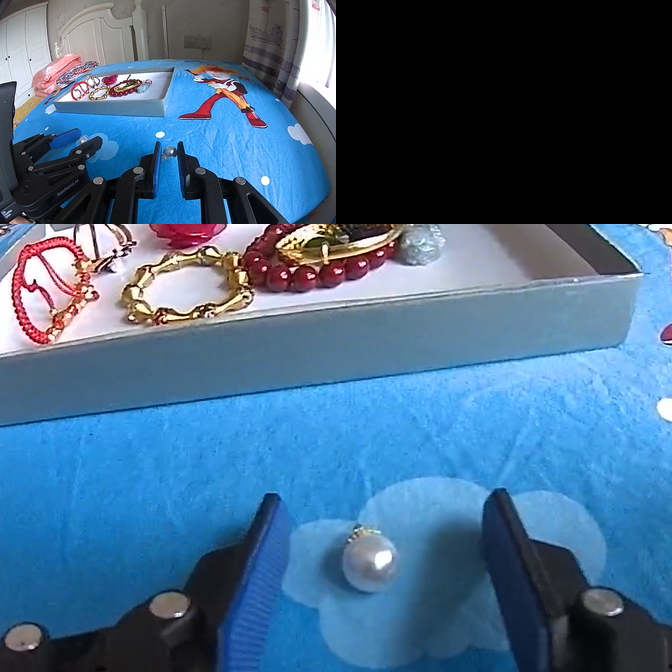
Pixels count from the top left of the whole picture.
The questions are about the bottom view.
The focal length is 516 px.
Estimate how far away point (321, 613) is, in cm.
11.0
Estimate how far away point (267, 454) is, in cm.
15.1
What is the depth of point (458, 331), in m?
0.168
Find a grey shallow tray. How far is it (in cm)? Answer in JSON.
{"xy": [256, 366], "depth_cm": 16.3}
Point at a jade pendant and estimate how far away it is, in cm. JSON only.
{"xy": [420, 240], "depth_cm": 23.1}
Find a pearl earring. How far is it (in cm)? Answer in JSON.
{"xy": [368, 562], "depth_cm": 11.1}
